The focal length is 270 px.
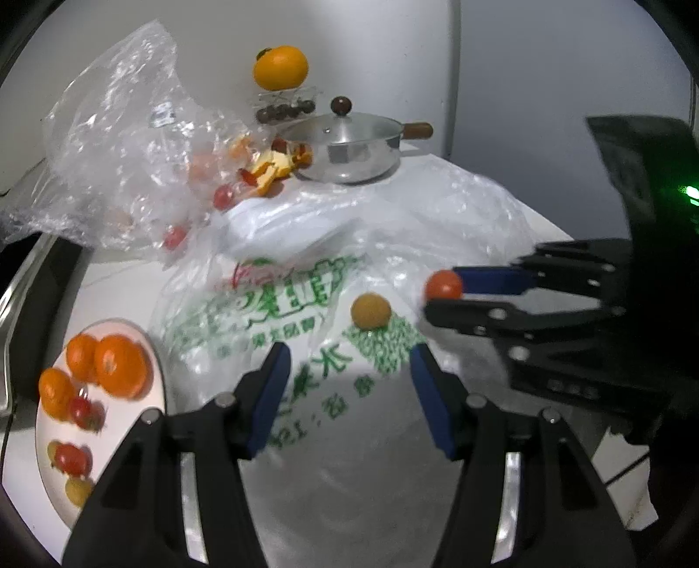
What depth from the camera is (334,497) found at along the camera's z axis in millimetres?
107

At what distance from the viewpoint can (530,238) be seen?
162 mm

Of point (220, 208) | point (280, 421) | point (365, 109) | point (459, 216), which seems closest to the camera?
point (280, 421)

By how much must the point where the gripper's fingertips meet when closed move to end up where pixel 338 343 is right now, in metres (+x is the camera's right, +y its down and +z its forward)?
(-0.006, 0.006, 0.046)

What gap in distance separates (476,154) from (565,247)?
456 mm

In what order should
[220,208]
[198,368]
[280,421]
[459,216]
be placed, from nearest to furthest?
1. [280,421]
2. [198,368]
3. [459,216]
4. [220,208]

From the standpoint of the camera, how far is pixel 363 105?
56.8 cm

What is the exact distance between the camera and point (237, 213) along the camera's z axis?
0.522 feet

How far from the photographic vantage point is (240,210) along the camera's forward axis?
0.16 meters

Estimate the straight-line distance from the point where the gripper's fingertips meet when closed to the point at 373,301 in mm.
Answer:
50

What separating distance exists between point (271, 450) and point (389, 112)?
755 millimetres

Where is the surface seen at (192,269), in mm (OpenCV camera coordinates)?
(-107, -9, 163)

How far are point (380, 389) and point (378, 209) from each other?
11.8 centimetres

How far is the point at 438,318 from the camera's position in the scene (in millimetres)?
144

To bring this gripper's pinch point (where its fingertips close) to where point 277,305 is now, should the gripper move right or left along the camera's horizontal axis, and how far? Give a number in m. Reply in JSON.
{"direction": "left", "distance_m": 0.053}

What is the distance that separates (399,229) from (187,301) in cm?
16.6

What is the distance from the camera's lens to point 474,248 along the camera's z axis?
187mm

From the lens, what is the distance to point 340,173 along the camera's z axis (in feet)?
1.02

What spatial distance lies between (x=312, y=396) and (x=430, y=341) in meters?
0.09

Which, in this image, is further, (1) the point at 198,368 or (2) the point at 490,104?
(2) the point at 490,104

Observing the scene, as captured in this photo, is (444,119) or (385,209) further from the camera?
(444,119)

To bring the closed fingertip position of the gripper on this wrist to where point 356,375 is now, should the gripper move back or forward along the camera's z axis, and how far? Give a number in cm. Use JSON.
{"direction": "forward", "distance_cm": 2.9}

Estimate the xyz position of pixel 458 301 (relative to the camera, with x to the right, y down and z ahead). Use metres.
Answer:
(0.059, 0.010, 0.134)

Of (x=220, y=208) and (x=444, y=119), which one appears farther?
(x=444, y=119)

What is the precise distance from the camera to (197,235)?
0.25 m

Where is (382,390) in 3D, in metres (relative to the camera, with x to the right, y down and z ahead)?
(0.021, 0.065, 0.152)

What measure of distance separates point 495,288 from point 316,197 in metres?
0.13
